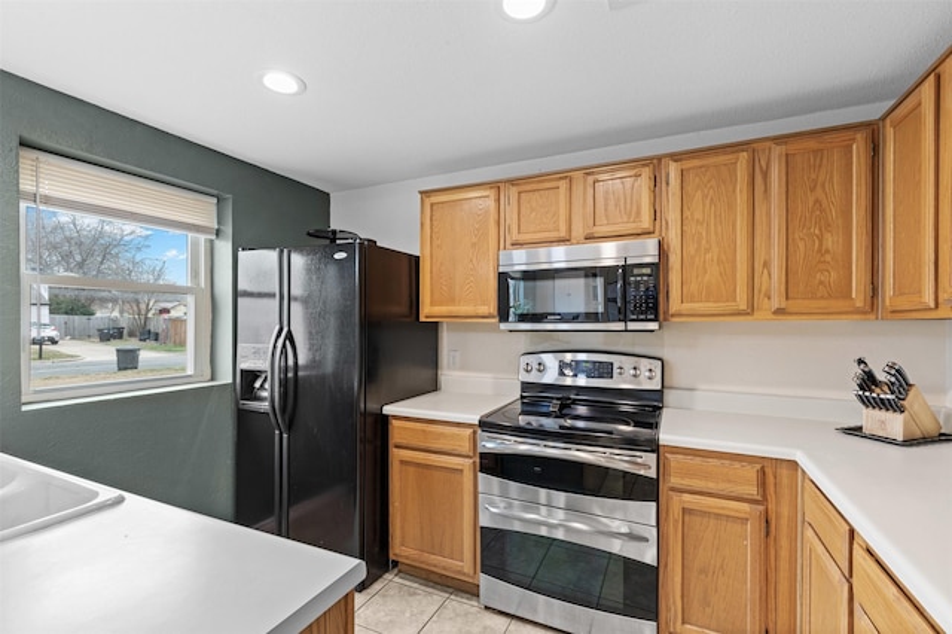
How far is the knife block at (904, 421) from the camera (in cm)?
162.1
